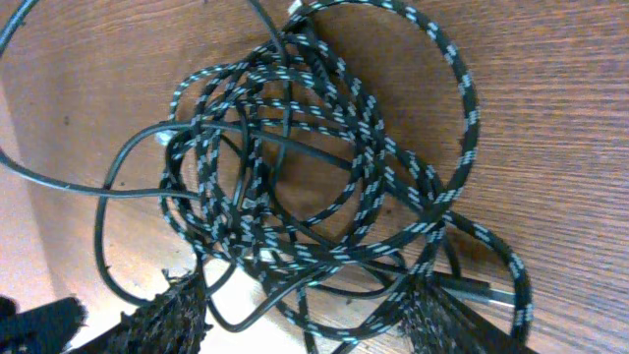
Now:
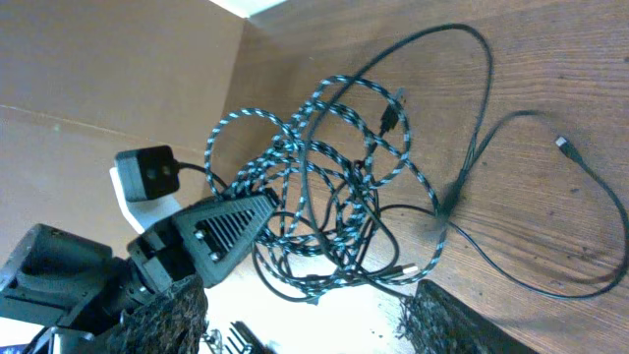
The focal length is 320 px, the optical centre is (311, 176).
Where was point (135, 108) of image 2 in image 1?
out of view
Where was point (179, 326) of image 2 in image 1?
on the gripper
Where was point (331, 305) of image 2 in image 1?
out of view
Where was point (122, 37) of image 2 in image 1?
out of view
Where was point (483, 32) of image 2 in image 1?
out of view
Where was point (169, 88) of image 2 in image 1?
out of view
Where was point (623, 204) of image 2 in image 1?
out of view
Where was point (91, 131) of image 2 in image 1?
out of view
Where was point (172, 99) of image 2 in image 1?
out of view
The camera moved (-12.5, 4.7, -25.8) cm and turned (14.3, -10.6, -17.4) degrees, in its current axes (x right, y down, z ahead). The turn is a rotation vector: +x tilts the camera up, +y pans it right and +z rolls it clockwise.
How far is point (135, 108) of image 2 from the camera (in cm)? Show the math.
Same point in image 1: out of view, so can't triangulate
Depth ≈ 79.7 cm
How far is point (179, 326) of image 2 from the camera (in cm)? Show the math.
Same point in image 1: it moves with the camera, so can't triangulate
Depth ≈ 7.8 cm
